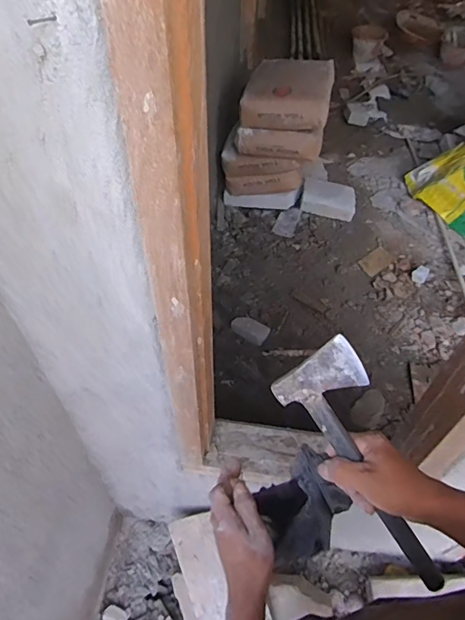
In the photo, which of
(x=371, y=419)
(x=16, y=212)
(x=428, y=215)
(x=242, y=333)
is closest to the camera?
(x=16, y=212)

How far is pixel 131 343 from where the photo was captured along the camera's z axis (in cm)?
60.8

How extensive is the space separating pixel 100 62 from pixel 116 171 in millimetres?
93

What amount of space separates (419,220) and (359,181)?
0.40 meters

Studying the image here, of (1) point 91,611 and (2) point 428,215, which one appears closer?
(1) point 91,611

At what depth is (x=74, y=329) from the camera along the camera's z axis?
24.09 inches

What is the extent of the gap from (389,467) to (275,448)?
1.738ft

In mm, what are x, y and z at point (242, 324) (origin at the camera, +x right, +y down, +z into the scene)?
(39, 57, 1751)

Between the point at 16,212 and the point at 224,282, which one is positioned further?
the point at 224,282

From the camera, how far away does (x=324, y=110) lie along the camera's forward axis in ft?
5.83

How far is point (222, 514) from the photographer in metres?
0.49

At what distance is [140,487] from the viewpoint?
3.584 ft

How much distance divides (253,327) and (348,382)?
4.250 feet

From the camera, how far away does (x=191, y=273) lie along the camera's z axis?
0.52m

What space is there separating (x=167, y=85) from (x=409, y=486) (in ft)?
1.37

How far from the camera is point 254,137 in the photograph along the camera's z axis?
6.158ft

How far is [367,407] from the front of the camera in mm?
1562

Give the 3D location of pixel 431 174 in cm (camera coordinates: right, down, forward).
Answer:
(100.5, -68.4, 225.4)

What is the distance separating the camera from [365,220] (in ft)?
7.13

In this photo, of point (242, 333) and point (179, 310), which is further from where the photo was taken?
point (242, 333)

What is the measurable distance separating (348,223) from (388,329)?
631 millimetres

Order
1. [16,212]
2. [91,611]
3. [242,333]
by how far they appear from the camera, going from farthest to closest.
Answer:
[242,333], [91,611], [16,212]

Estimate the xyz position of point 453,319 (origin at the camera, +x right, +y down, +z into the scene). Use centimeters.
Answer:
(89.2, 4.0, 179.5)
